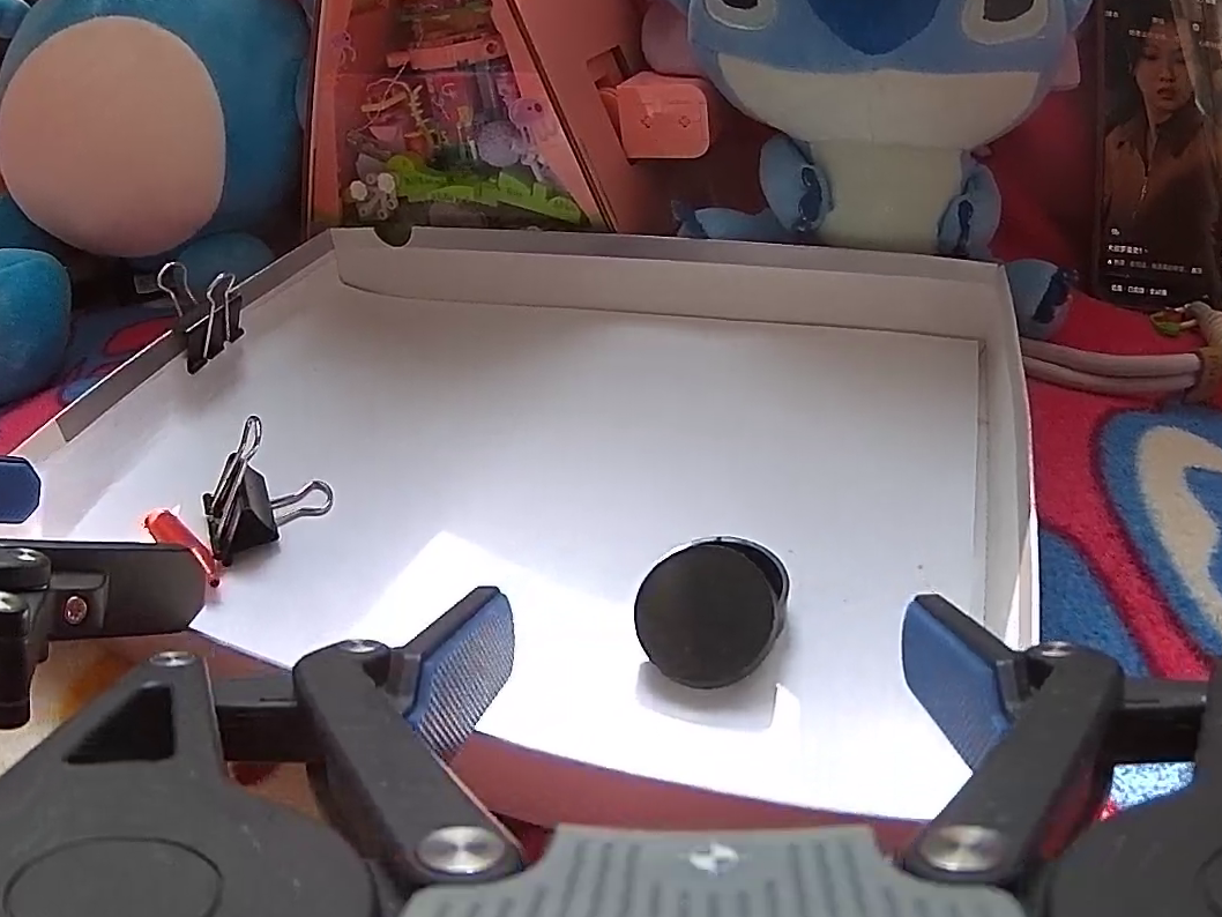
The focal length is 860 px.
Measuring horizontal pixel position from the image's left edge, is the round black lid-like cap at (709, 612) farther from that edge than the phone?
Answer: no
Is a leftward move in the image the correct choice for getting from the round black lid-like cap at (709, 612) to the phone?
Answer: no
